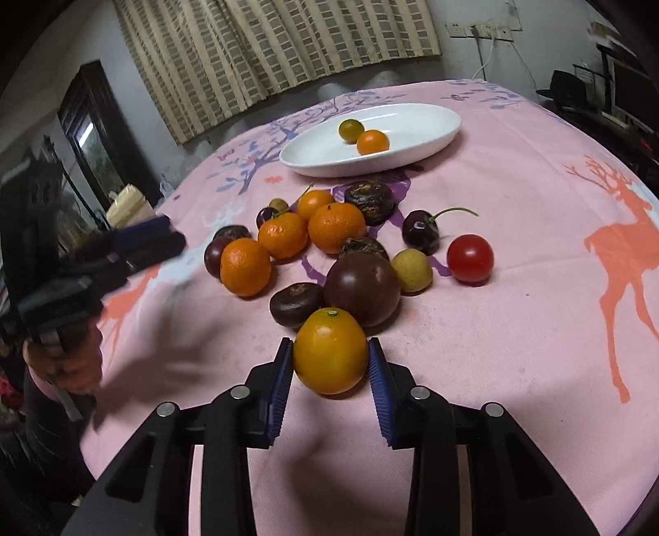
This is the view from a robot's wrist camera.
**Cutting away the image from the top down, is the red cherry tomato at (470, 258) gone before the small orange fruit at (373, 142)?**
no

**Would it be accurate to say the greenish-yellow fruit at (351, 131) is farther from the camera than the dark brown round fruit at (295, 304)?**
yes

